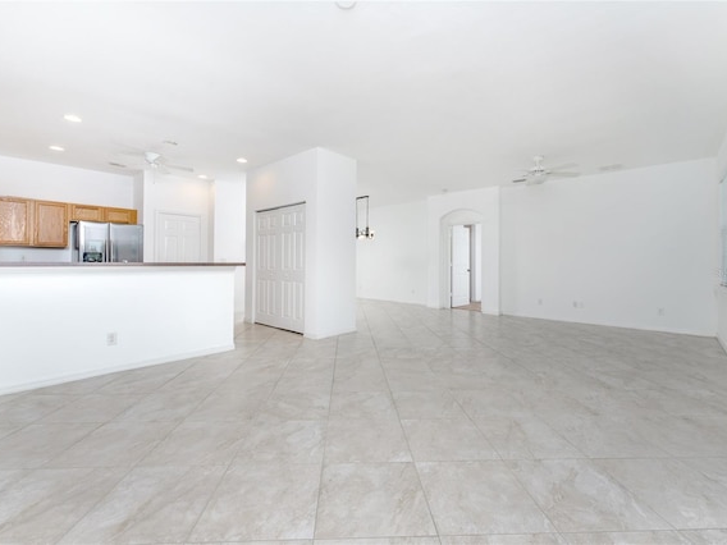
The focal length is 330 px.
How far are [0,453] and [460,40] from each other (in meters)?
4.02

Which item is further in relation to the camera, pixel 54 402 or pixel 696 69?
pixel 696 69

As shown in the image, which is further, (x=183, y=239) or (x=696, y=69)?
(x=183, y=239)

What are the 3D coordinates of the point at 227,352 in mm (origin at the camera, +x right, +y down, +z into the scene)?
(-1703, 994, 4080)

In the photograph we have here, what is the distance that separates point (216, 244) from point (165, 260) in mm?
988

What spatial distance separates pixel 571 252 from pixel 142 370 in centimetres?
726

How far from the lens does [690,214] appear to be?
5599 millimetres

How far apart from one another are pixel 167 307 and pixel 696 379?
18.0 feet

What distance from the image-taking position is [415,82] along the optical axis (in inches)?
122

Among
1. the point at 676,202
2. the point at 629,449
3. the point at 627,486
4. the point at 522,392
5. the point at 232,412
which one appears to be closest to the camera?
the point at 627,486

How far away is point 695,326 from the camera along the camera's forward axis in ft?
18.3

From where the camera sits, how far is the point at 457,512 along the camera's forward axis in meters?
1.49

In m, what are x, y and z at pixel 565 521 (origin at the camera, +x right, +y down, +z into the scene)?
(0.85, 1.06, 1.46)

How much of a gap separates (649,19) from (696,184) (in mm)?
4620

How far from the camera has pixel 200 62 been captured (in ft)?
8.97

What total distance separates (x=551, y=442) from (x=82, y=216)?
23.5ft

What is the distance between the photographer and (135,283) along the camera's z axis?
3.43 m

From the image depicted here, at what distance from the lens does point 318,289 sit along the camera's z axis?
4.84m

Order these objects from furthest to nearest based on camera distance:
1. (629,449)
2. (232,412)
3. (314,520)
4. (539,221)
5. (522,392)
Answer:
(539,221) > (522,392) > (232,412) > (629,449) > (314,520)

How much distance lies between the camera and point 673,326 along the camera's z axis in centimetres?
573

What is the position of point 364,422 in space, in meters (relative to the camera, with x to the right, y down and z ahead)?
(0.00, 1.04, 2.31)

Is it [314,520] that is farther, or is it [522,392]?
[522,392]

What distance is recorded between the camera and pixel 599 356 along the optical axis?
13.6ft
